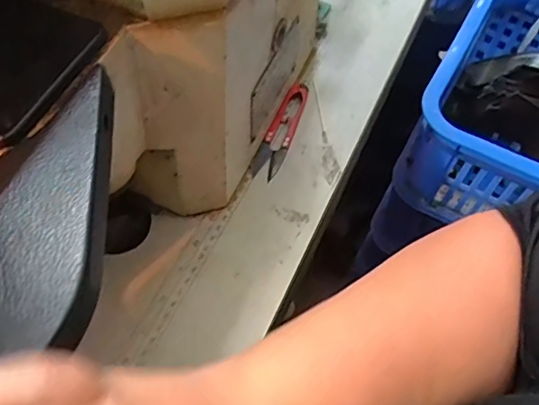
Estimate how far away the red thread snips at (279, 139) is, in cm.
46.6
